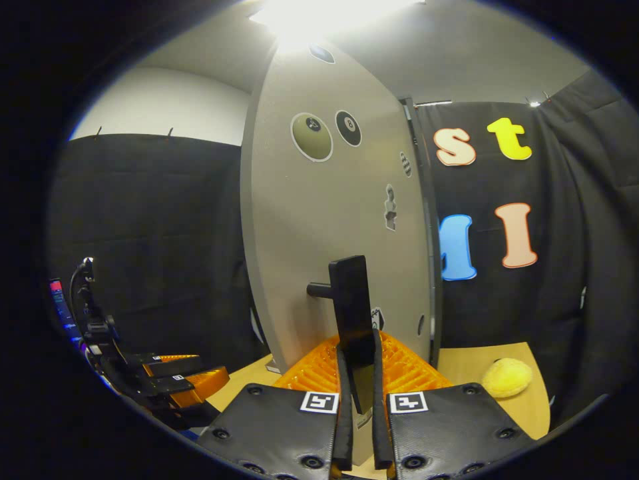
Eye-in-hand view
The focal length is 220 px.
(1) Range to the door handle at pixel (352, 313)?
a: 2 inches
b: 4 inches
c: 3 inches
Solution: b: 4 inches
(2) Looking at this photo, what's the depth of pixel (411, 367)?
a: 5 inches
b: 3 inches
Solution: b: 3 inches
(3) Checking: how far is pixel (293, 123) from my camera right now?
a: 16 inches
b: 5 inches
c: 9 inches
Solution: b: 5 inches
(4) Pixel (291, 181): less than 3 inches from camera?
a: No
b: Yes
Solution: a: No
